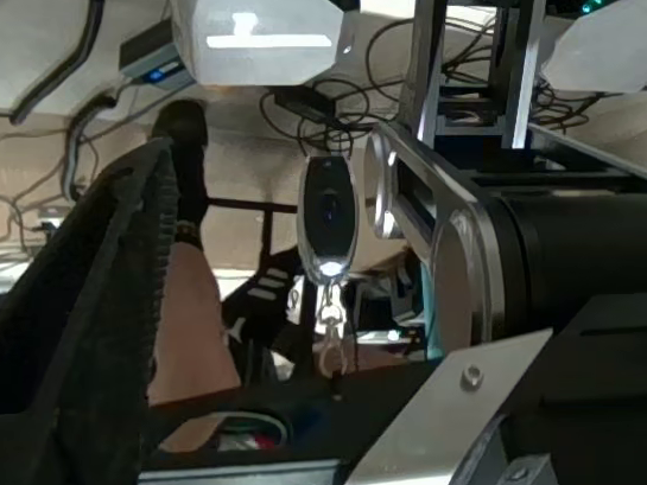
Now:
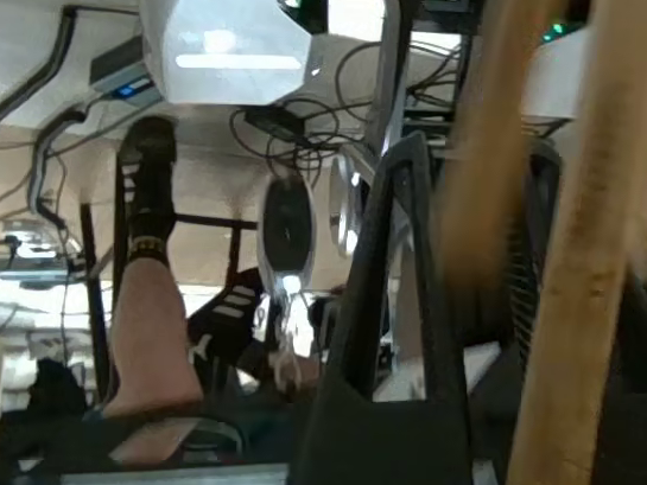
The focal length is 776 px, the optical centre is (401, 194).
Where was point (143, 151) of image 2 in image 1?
[173, 135]
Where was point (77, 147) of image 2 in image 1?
[109, 133]
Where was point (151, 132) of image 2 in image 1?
[181, 115]
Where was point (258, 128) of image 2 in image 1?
[288, 110]
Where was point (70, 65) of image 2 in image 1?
[100, 50]
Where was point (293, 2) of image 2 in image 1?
out of view
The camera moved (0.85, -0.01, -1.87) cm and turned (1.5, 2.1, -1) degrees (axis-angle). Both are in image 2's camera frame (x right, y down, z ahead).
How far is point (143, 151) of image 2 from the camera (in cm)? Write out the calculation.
Match in image 1: (173, 135)
Lens distortion: small
Corrected for the turn = (173, 135) rotated by (-1.5, -2.1, 1) degrees = (143, 151)
Parallax in x = 143 − 143 = 0 px, too small to triangulate
Estimated depth ≈ 143.9 cm
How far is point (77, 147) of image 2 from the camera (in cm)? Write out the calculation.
Match in image 1: (109, 133)
Lens distortion: small
Corrected for the turn = (109, 133) rotated by (-1.5, -2.1, 1) degrees = (78, 147)
Parallax in x = 78 − 77 = 1 px, too small to triangulate
Estimated depth ≈ 150.3 cm
